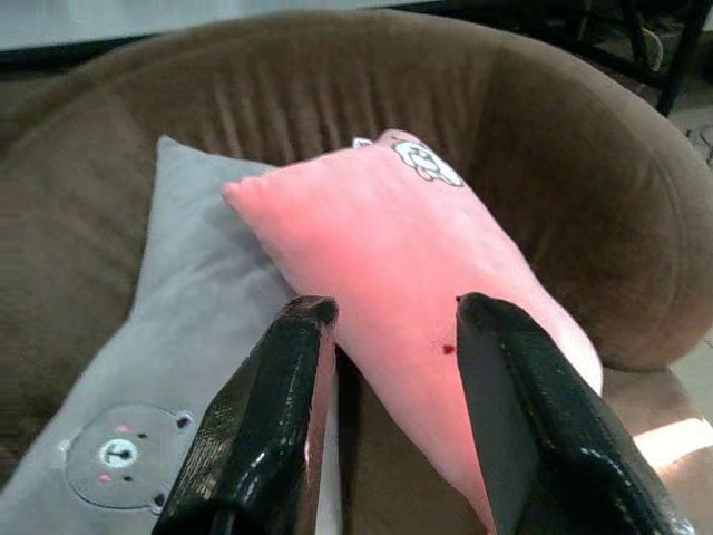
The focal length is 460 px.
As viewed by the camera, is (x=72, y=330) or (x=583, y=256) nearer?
(x=72, y=330)

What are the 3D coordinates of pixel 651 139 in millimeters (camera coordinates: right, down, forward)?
(317, -141, 492)

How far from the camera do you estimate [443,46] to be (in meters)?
0.582

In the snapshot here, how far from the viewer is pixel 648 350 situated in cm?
53.7

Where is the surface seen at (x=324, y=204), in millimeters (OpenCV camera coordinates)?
(-31, -56, 396)

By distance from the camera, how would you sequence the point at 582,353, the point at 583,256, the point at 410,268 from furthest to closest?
the point at 583,256, the point at 582,353, the point at 410,268

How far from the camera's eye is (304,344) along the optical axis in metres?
0.074

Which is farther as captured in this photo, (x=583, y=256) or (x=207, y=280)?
(x=583, y=256)

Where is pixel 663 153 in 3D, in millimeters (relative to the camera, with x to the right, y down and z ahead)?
(326, -125, 486)

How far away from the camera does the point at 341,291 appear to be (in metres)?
0.390

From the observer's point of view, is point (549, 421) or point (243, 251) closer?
point (549, 421)

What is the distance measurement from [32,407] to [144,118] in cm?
32.0

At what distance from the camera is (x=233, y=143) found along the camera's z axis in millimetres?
555

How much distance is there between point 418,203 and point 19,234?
373 millimetres

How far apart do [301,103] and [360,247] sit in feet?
0.901

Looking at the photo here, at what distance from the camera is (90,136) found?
1.599ft

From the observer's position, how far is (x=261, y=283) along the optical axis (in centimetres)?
41.5

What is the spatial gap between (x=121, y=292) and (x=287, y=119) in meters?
0.282

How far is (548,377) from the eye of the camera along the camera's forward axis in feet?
0.219

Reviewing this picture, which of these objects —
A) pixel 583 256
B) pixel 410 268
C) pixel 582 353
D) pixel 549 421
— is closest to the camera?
pixel 549 421

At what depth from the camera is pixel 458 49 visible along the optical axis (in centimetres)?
58.0

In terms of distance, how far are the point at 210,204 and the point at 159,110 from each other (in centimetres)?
16.5

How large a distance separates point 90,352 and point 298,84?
1.264 ft
